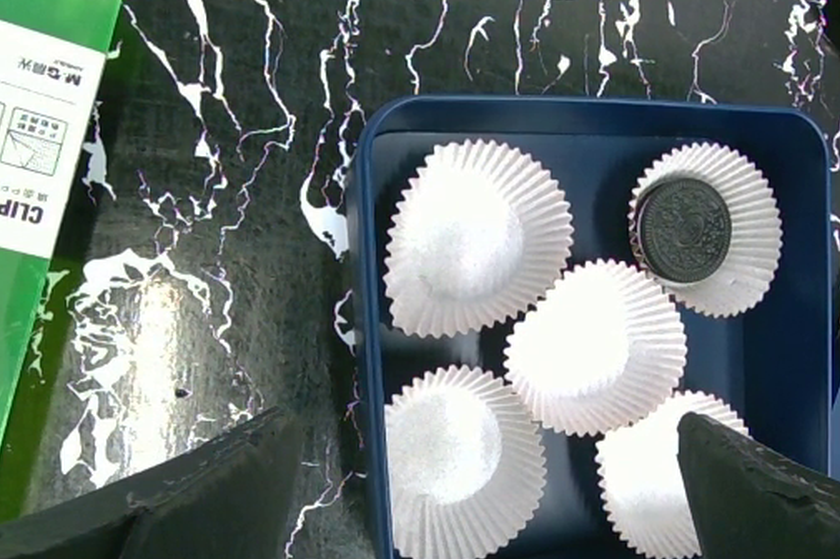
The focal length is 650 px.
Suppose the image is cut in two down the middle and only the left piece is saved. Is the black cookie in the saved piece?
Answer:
no
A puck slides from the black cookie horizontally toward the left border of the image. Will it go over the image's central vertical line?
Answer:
yes
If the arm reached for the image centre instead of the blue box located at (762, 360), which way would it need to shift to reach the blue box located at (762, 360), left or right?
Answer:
right
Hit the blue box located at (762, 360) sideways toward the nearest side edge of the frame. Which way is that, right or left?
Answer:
right
